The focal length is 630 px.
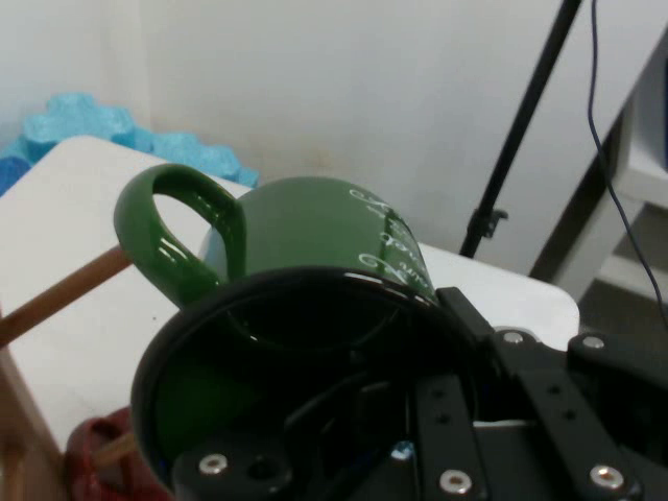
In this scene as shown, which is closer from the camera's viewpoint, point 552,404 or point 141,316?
point 552,404

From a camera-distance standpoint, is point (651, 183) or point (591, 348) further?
point (651, 183)

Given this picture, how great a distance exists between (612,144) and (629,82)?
155mm

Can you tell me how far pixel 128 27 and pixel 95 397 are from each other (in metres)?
0.694

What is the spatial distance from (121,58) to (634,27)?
750 mm

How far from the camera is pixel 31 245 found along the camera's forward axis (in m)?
0.606

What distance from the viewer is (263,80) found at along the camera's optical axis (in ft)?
3.453

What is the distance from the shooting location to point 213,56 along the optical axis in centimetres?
104.4

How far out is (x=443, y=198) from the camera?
1.140 metres

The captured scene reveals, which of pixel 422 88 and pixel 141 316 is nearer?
pixel 141 316

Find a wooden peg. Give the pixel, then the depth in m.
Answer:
[63,297], 0.240 m

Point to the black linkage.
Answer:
(491, 418)

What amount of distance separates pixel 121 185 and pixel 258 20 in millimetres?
428

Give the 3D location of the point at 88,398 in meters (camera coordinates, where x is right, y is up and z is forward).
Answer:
(-0.198, -0.120, 0.512)

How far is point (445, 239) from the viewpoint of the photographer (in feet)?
3.983

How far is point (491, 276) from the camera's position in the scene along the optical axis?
662 mm

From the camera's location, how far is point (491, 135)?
101.8cm

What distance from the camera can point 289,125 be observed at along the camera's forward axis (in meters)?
1.105

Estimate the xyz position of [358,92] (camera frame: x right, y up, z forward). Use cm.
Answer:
(3.8, 25.5, 102.1)
